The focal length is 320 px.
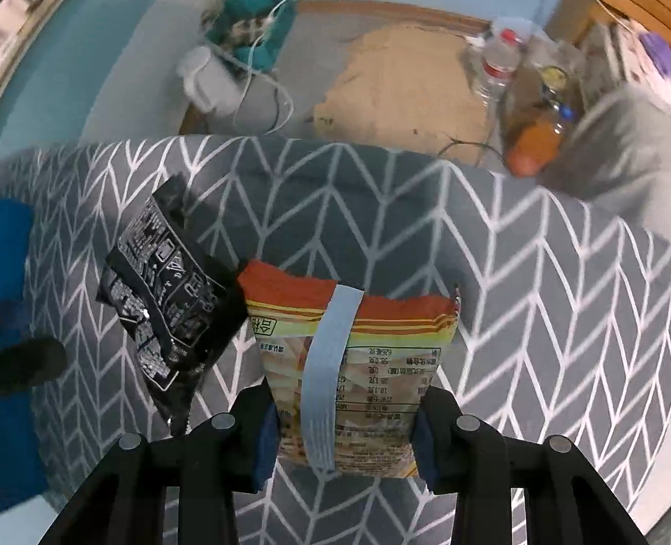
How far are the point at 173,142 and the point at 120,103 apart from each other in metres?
0.775

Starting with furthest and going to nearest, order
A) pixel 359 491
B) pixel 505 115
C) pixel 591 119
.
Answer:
1. pixel 505 115
2. pixel 591 119
3. pixel 359 491

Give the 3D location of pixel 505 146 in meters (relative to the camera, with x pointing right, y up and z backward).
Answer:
(0.498, 0.377, -0.795)

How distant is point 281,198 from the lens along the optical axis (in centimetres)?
15.4

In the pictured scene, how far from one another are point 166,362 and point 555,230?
19.3cm

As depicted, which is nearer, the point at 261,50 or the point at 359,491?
the point at 359,491

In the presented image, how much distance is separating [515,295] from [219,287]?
0.426 ft

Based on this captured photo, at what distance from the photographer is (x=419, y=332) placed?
88 mm

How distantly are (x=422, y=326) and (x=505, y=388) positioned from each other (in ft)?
0.268

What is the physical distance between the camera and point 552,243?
132mm

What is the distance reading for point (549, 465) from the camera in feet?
0.174

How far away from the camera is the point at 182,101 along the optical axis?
0.882m

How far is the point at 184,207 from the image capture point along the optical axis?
0.533 feet

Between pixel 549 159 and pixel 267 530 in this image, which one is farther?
pixel 549 159

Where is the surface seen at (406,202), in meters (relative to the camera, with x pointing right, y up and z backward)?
(0.033, 0.033, -0.145)

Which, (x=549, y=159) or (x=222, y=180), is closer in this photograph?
(x=222, y=180)

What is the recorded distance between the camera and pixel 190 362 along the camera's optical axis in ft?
0.379

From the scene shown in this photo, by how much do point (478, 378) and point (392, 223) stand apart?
0.084 meters

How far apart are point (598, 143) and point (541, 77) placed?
248 mm

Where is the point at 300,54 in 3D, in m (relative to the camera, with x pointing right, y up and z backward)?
(-0.130, 0.771, -0.931)

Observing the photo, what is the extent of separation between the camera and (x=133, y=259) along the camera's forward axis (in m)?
0.128

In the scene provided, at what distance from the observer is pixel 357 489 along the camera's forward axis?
5.37 inches

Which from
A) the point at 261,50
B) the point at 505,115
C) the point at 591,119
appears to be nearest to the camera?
the point at 591,119
